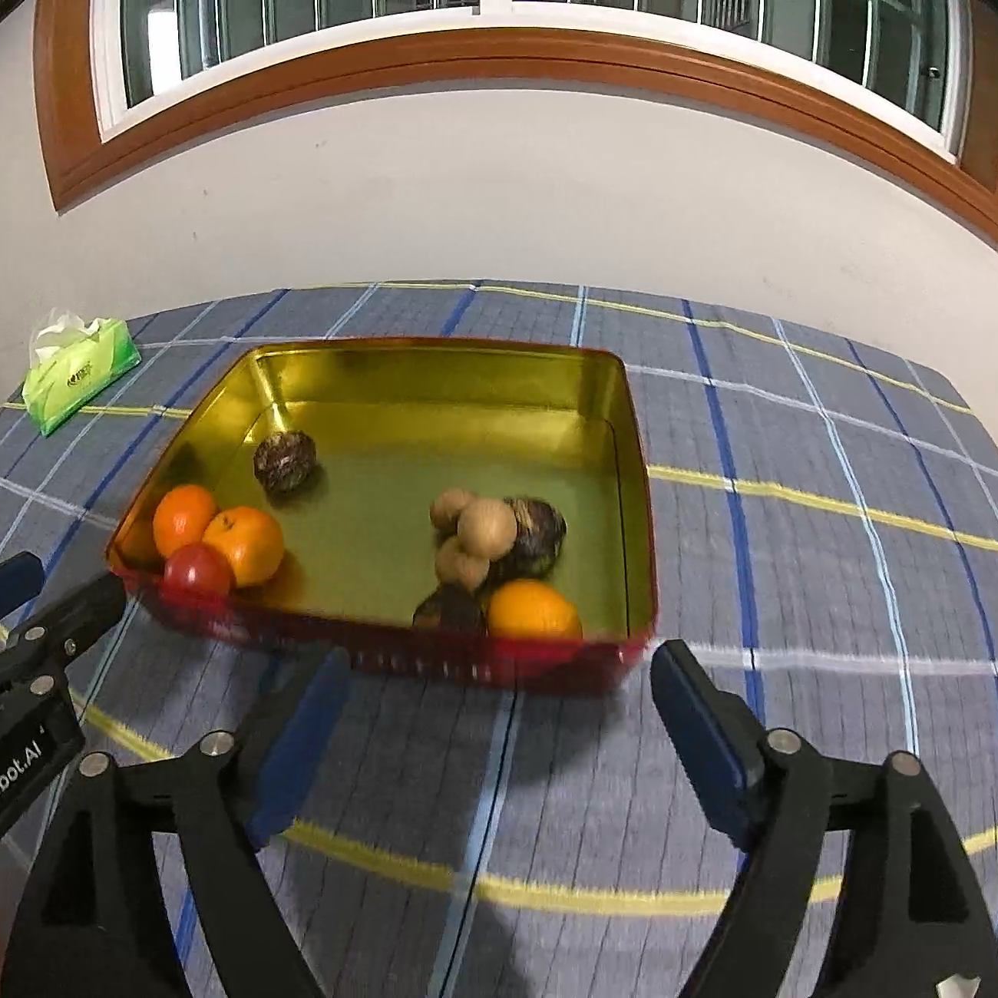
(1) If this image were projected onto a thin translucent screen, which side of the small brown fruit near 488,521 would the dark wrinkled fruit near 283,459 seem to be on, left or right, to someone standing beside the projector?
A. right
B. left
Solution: B
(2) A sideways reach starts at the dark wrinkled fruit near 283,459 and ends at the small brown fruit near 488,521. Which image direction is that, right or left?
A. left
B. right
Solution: B
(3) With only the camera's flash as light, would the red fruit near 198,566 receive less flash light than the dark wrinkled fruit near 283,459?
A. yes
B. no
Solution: B
